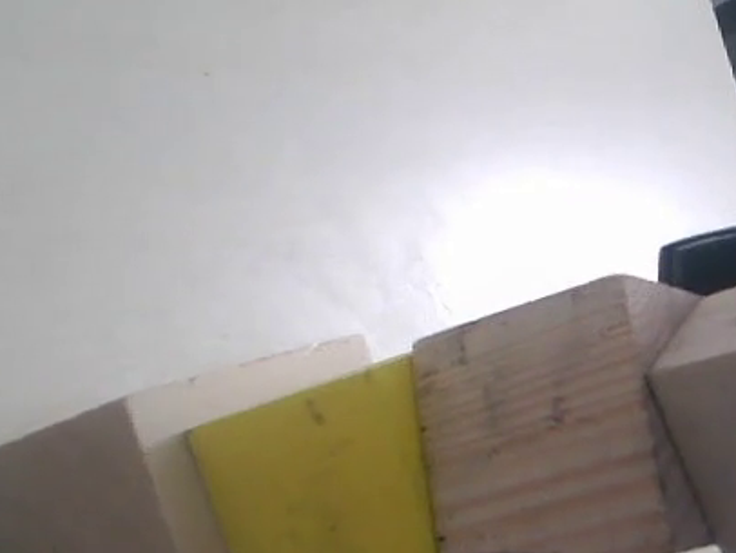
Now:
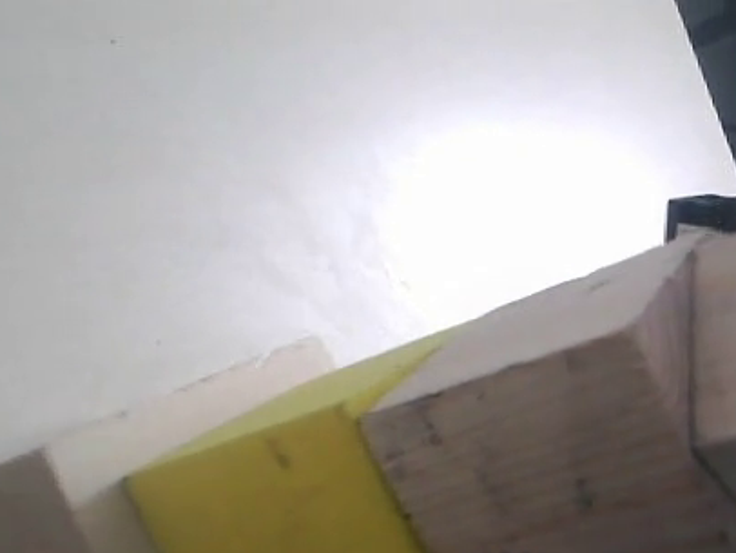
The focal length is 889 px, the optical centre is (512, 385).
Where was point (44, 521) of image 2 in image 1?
[117, 461]
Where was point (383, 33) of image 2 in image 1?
[445, 78]
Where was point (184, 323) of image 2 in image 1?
[244, 321]
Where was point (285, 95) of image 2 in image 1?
[351, 128]
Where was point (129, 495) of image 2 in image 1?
[189, 446]
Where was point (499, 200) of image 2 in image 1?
[541, 237]
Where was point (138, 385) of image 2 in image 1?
[200, 371]
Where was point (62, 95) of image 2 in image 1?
[158, 115]
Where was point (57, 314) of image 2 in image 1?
[136, 303]
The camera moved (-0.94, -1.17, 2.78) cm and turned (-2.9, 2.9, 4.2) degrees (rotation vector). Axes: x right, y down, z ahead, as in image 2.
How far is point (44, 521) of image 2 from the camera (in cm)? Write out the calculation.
Same point in image 1: (117, 461)
Lens distortion: small
Without the rotation = (117, 461) rotated by (2.9, -2.9, -4.2) degrees = (69, 448)
Disparity in y = 448 - 521 = -73 px
Pixels from centre = 448 - 385 = 63 px
Depth = (focal length * move down - pixels from centre * move ahead) / disparity = (889 * (-1.17) - 63 * 2.78) / (-73) = (-1040.13 - 175.14) / (-73) = -1215.27 / (-73) = 16.6 cm
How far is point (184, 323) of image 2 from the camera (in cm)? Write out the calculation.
Same point in image 1: (244, 321)
Lens distortion: small
Without the rotation = (244, 321) rotated by (2.9, -2.9, -4.2) degrees = (187, 296)
Disparity in y = 296 - 323 = -27 px
Pixels from centre = 296 - 385 = -89 px
Depth = (focal length * move down - pixels from centre * move ahead) / disparity = (889 * (-1.17) - (-89) * 2.78) / (-27) = (-1040.13 - (-247.42)) / (-27) = -792.71 / (-27) = 29.4 cm
